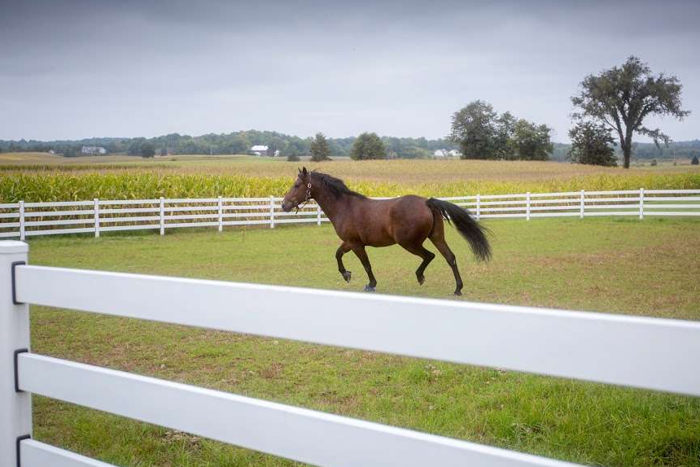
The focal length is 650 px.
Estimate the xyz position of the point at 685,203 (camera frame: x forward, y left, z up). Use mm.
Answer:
(31518, -16510, 1461)

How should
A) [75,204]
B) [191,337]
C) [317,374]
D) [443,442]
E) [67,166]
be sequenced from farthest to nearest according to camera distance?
[67,166]
[75,204]
[191,337]
[317,374]
[443,442]

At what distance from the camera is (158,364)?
232 inches

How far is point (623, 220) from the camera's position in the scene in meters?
24.7

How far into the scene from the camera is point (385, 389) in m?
4.91

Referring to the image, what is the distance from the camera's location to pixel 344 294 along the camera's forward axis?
1.56m

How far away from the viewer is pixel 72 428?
422 centimetres

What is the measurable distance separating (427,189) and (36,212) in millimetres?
21652

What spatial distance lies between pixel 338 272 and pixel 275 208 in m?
13.0

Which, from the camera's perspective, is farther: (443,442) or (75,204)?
(75,204)

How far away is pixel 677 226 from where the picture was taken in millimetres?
21239

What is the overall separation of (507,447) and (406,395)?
3.57 ft

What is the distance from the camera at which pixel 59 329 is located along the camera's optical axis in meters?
7.58

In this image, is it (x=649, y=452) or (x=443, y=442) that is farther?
(x=649, y=452)

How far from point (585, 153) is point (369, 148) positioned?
22076mm

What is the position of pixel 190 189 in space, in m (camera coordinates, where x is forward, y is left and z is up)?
(25.53, 6.14, 1.72)

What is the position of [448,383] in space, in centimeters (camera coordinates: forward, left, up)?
(507, -76, -117)

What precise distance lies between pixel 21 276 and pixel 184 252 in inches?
535

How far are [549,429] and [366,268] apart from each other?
6593 millimetres

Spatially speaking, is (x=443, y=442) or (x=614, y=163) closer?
(x=443, y=442)

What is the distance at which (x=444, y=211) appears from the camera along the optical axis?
9.83 meters

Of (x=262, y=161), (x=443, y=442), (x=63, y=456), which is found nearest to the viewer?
(x=443, y=442)

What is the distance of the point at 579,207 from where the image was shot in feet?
87.3
